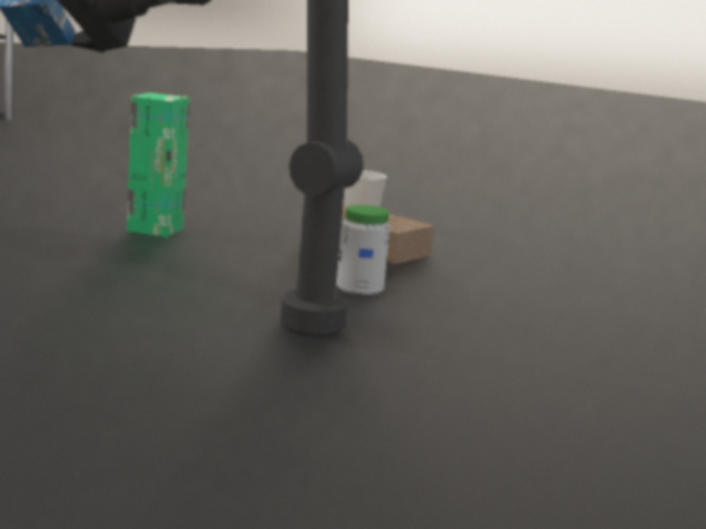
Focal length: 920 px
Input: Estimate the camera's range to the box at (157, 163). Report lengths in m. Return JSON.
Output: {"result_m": 1.39}
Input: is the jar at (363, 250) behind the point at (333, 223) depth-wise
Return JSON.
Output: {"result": true}
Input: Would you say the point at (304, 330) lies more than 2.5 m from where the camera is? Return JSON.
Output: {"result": false}
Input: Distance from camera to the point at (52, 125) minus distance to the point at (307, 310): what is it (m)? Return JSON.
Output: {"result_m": 1.38}
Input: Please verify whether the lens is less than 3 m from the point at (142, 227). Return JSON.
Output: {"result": true}
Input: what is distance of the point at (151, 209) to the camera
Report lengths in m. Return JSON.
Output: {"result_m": 1.42}
